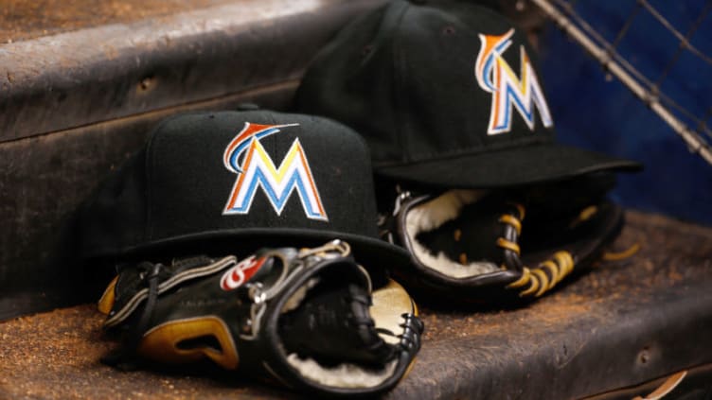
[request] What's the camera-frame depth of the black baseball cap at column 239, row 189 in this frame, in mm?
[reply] 982 millimetres
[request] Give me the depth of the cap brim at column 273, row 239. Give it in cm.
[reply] 97.6 centimetres
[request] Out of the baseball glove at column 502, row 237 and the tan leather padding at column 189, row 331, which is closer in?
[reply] The tan leather padding
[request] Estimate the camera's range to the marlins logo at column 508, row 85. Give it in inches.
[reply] 44.8 inches
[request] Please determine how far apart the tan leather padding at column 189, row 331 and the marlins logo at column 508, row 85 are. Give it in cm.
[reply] 35.1 centimetres
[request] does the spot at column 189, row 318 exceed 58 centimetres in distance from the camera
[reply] Yes
